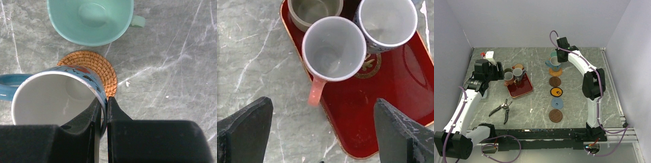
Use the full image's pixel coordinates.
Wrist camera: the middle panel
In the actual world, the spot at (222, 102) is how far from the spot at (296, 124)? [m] 0.100 m
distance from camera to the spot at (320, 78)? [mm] 271 mm
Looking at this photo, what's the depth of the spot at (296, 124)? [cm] 35.1 cm
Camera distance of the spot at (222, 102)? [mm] 343 mm
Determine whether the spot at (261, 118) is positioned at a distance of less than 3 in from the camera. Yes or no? No
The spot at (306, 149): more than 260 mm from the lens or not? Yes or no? Yes
